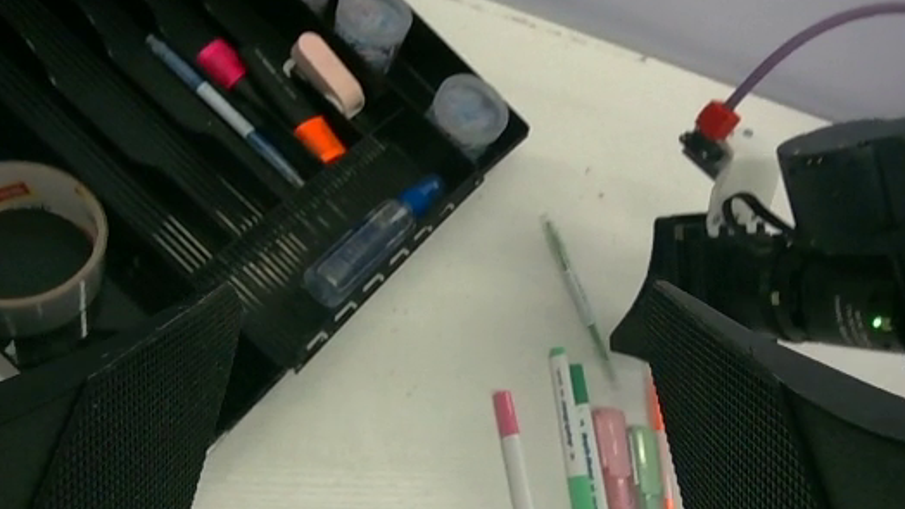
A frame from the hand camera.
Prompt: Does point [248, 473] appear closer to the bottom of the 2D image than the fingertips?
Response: yes

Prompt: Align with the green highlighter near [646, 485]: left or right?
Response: right

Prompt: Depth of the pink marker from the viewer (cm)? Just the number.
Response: 48.0

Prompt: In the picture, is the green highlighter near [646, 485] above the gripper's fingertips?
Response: no

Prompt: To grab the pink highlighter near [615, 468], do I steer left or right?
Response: right

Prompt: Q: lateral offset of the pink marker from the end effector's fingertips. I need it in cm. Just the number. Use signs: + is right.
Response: -16.7

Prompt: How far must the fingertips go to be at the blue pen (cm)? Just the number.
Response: 37.6

